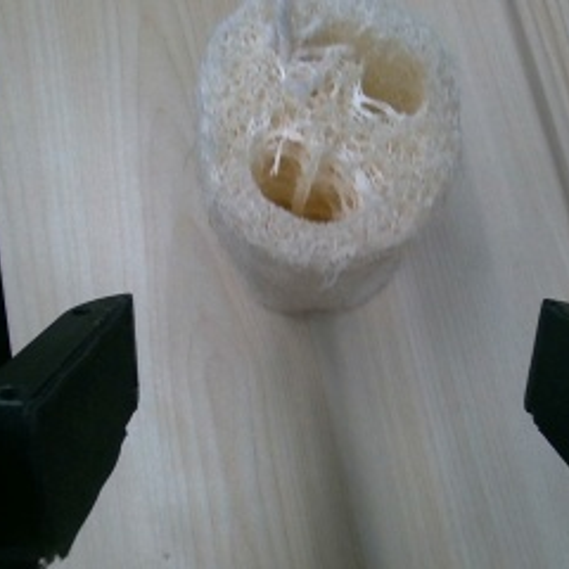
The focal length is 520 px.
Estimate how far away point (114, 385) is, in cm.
8.8
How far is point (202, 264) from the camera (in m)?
0.187
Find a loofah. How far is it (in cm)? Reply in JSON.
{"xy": [328, 100], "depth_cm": 10.9}
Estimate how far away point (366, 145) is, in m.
0.110
